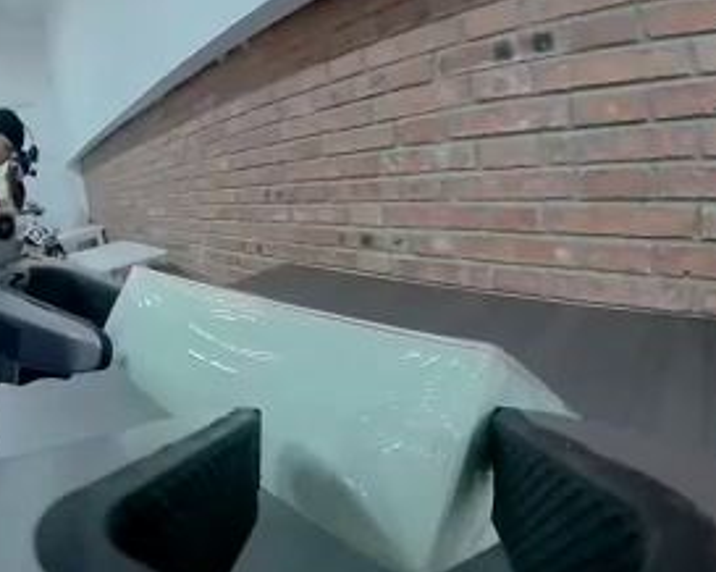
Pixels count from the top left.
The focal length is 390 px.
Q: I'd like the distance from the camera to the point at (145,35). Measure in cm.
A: Looks like 123.2 cm.
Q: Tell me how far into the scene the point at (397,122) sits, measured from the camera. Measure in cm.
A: It's roughly 78.2 cm from the lens.
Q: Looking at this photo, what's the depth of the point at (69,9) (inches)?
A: About 82.4 in.
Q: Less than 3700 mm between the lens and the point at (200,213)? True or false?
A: True.
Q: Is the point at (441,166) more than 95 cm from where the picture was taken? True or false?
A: False.
